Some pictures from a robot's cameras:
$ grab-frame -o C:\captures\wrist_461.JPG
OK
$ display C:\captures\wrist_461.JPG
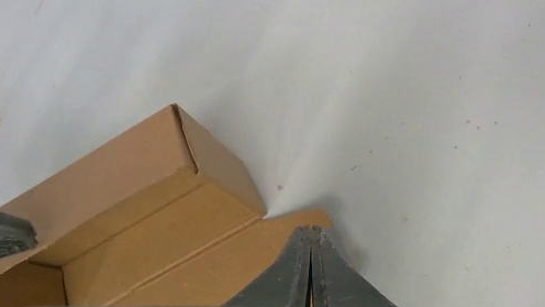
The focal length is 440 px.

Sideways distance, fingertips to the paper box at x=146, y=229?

Left by 0.127 metres.

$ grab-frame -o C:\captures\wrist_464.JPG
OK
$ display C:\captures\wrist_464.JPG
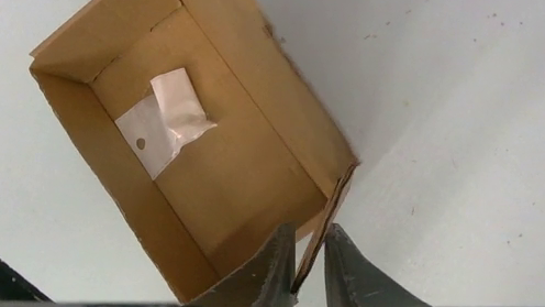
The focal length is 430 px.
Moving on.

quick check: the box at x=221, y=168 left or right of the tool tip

Left.

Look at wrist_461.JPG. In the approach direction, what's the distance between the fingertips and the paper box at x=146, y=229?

0.102 metres.

